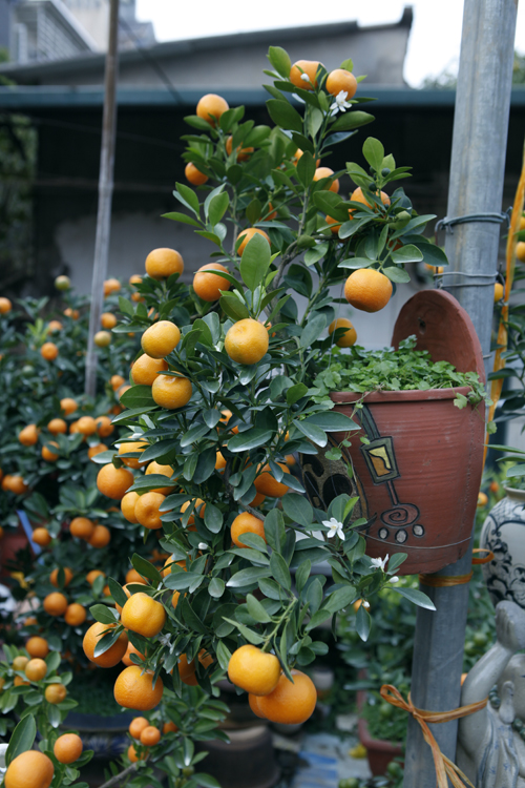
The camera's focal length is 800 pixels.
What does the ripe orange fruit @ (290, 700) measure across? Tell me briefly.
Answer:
The real-world width of the ripe orange fruit @ (290, 700) is close to 4.8 centimeters.
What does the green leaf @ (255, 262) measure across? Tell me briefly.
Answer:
The real-world width of the green leaf @ (255, 262) is close to 2.6 centimeters.
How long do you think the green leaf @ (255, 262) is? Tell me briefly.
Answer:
From one end to the other, the green leaf @ (255, 262) is roughly 4.9 centimeters.
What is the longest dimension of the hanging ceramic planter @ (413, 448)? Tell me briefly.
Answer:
Tip to tip, the hanging ceramic planter @ (413, 448) measures about 27.4 centimeters.
